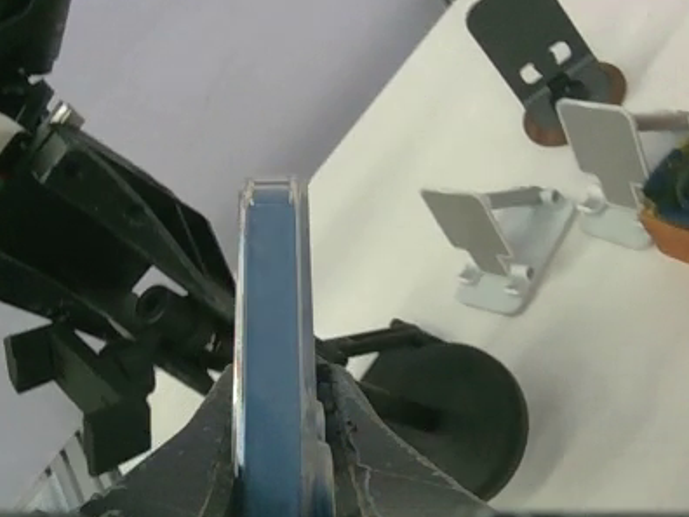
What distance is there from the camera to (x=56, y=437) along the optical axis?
2.986 ft

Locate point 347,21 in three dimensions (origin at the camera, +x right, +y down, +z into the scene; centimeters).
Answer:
(0.1, -28.9, 93.7)

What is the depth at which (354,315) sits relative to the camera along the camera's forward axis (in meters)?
0.720

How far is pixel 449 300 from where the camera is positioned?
0.654 metres

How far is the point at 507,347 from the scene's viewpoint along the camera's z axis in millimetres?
586

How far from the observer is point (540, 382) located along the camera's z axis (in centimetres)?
54.9

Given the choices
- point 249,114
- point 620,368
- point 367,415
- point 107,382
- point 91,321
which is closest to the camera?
point 367,415

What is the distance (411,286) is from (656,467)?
28.2cm

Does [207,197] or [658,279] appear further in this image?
[207,197]

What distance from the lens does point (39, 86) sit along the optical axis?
35.5cm

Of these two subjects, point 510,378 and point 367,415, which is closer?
point 367,415

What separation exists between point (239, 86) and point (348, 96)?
0.153 meters

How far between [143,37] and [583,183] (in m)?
0.487

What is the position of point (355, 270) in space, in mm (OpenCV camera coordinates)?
(10, 13, 757)

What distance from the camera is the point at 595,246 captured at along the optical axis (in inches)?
23.23

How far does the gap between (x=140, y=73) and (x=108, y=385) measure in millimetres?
616

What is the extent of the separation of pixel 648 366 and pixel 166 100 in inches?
23.12

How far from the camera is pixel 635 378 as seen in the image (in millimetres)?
505

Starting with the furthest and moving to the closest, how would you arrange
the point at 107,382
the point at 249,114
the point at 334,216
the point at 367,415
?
the point at 249,114 → the point at 334,216 → the point at 107,382 → the point at 367,415

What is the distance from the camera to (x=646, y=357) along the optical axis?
51.0cm

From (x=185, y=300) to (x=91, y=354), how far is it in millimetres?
47

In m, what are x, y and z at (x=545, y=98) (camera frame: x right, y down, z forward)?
(0.169, -0.135, 0.656)

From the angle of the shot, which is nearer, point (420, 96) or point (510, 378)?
point (510, 378)
